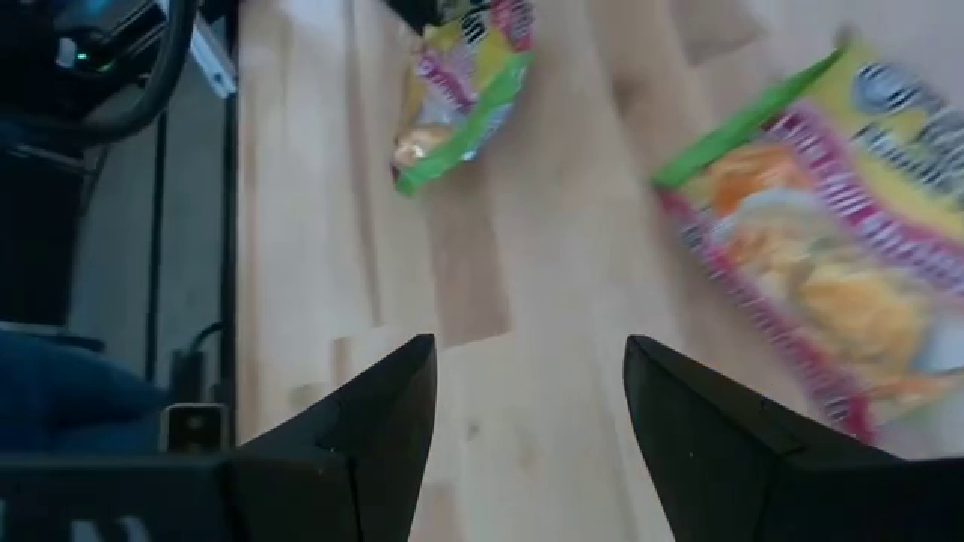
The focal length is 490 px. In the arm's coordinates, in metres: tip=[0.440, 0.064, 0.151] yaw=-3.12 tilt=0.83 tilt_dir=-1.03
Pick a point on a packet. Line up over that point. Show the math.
Packet: pixel (473, 54)
Where the gripper would land: (660, 402)
Error right in the picture ≈ -0.059 m
Error up in the picture ≈ 0.167 m
Picture right, in the arm's axes = (cos(yaw), sin(yaw)) = (cos(-3.12), sin(-3.12)) = (-1.000, -0.022)
Picture up, in the arm's axes = (-sin(yaw), cos(yaw)) = (0.022, -1.000)
Move = error right × picture right + error up × picture up = -0.059 × (-1.000, -0.022) + 0.167 × (0.022, -1.000) = (0.063, -0.166) m
New position = tip + move = (0.440, 0.064) + (0.063, -0.166) = (0.503, -0.102) m
Distance to move = √(0.063² + (-0.166)²) = 0.178 m
Lined up to begin with (within 0.02 m)? 0.178 ≥ 0.02, so no
